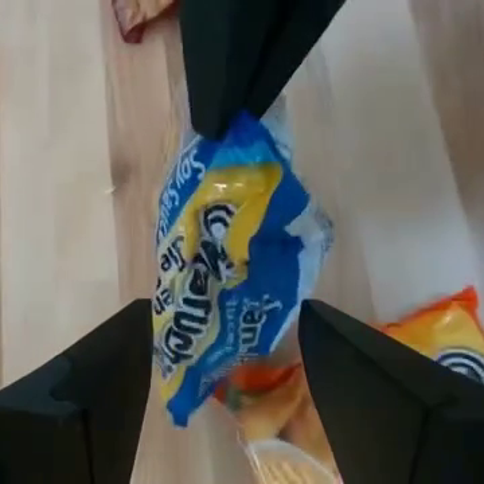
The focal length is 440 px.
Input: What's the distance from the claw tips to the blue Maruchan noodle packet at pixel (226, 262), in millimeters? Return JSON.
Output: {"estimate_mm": 15}
